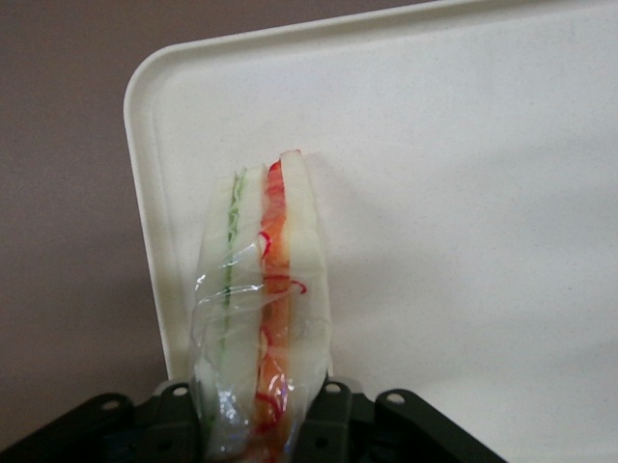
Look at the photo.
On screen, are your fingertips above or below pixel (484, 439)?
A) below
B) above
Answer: B)
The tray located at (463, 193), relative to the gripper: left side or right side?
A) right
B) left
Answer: A)
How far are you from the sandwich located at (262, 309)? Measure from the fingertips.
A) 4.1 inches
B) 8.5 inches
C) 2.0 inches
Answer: C)
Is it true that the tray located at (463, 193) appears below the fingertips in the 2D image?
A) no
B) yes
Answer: A)
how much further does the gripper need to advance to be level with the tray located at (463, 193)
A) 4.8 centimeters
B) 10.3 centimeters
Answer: A)
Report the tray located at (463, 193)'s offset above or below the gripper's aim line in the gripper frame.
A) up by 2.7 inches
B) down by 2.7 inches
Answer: A)
